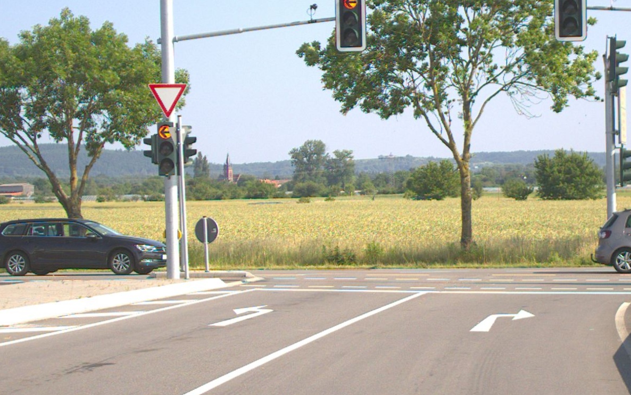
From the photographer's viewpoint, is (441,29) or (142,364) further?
(441,29)

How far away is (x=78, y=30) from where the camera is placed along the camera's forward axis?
6485 centimetres

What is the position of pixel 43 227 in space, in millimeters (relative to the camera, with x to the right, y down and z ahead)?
(-7099, 767, 47855)

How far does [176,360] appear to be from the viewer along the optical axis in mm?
19152

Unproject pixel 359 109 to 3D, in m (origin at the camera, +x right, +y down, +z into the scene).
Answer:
(1.61, -3.14, 66.00)

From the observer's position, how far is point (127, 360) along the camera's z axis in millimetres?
19127

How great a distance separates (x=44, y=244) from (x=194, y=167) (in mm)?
11022

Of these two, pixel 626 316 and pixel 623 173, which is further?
pixel 623 173

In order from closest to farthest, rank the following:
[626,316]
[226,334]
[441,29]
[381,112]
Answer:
[226,334], [626,316], [441,29], [381,112]

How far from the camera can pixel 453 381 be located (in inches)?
662

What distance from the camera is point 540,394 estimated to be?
15.7m

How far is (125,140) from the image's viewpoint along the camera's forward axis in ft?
216

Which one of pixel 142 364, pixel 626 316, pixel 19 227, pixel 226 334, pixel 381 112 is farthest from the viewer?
pixel 381 112

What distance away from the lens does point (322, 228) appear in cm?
7886

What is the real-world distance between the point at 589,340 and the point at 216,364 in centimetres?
586

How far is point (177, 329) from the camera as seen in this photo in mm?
23905

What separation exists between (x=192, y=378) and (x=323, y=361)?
98.6 inches

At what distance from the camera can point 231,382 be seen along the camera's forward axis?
16501 millimetres

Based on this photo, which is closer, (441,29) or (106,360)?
(106,360)

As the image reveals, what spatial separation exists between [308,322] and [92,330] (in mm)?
3299

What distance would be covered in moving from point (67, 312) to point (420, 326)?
5.28m

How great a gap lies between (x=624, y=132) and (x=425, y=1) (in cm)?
992

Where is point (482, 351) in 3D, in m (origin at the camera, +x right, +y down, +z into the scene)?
(1.89, 1.72, 20.57)
